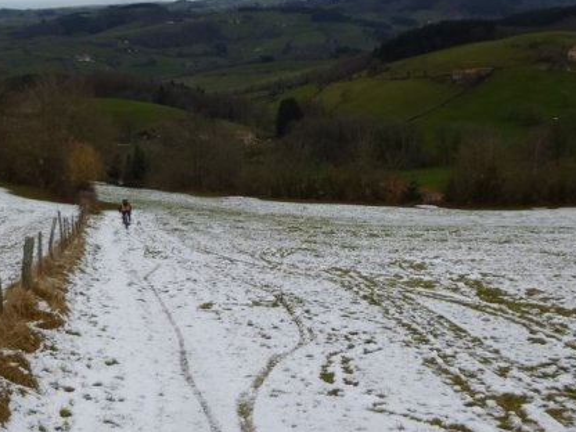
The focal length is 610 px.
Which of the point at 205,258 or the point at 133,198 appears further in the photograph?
the point at 133,198

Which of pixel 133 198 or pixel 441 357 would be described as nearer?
pixel 441 357

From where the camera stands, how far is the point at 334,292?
68.3 feet

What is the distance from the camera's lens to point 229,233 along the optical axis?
123 feet

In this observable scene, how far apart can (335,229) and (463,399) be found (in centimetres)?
3037

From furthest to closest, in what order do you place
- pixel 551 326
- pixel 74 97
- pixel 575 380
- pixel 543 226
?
pixel 74 97, pixel 543 226, pixel 551 326, pixel 575 380

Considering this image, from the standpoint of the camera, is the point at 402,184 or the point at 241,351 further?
the point at 402,184

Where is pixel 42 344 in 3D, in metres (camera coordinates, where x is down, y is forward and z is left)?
(2.65, 12.26, 5.10)

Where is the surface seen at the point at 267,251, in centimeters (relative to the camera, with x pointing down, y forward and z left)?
(172, 3016, 106)

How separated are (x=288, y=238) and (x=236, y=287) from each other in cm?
1470

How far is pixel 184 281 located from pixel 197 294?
6.81 feet

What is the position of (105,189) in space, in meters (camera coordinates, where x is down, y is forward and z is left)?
(-3.47, 75.83, 23.43)

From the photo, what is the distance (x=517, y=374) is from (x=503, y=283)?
937cm

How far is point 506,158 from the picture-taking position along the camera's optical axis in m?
73.1

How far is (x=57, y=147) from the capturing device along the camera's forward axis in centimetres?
6100

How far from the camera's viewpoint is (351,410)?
444 inches

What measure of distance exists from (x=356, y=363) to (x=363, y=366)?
0.22 m

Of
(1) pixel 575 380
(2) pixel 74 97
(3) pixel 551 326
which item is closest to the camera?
(1) pixel 575 380

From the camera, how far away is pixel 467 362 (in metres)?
14.0

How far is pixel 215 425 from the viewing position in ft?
33.4

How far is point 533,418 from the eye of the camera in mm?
11141

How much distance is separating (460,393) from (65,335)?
331 inches

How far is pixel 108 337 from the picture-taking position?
46.7 ft
